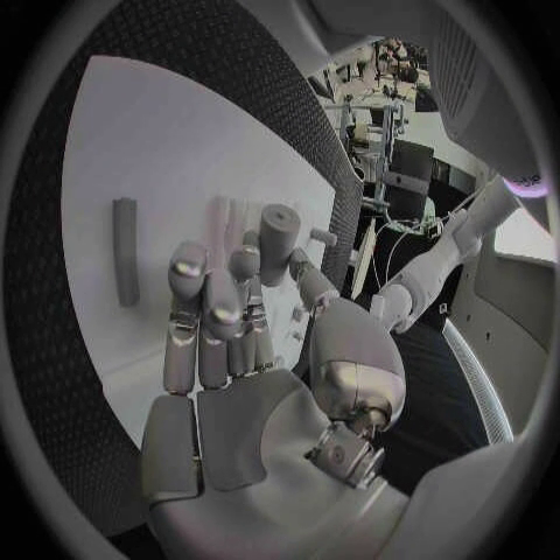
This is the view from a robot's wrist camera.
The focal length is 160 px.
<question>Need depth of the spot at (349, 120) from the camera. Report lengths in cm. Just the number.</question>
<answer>92.1</answer>
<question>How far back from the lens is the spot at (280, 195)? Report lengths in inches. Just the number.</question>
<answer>6.8</answer>
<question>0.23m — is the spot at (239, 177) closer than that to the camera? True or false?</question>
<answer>true</answer>
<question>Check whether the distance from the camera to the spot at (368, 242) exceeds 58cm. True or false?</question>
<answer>true</answer>
